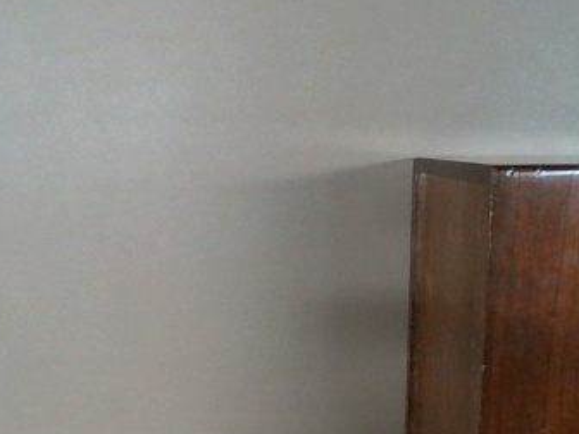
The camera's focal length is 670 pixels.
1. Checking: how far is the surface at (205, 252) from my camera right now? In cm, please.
Depth: 58.4cm.
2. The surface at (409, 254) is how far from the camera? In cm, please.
Approximately 58.7cm.
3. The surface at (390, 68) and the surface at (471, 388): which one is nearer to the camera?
The closer one is the surface at (471, 388).
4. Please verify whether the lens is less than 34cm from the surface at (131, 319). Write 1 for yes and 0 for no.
0
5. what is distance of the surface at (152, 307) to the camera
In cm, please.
Around 58.8cm.
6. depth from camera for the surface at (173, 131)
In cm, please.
The surface at (173, 131) sits about 57.3cm away.
